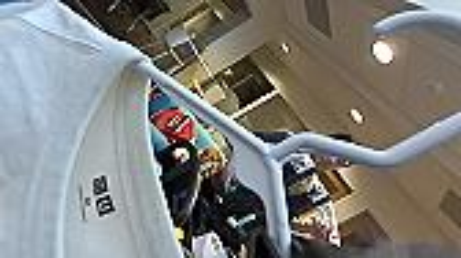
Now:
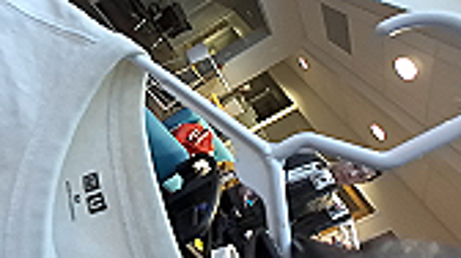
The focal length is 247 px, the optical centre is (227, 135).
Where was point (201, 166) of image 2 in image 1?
[182, 152]
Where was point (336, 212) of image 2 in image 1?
[315, 196]
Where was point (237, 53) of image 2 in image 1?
[218, 37]
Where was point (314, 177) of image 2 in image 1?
[294, 161]
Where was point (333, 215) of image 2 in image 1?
[313, 198]
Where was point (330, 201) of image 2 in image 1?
[311, 184]
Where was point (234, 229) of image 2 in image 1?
[216, 215]
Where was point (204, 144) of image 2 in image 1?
[185, 130]
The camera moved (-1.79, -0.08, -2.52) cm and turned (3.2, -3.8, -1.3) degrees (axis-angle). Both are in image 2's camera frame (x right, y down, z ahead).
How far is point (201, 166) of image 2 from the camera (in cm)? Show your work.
Same point in image 1: (182, 152)
Lens distortion: small
Without the rotation = (182, 152) rotated by (-3.2, 3.8, 1.3) degrees = (198, 165)
Parallax in x = 198 − 201 = -3 px, too small to triangulate
Depth ≈ 119.8 cm
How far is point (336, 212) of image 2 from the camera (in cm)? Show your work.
Same point in image 1: (315, 196)
Lens distortion: small
Without the rotation = (315, 196) rotated by (-3.2, 3.8, 1.3) degrees = (334, 215)
Parallax in y = 215 − 212 = 3 px, too small to triangulate
Depth ≈ 127.2 cm
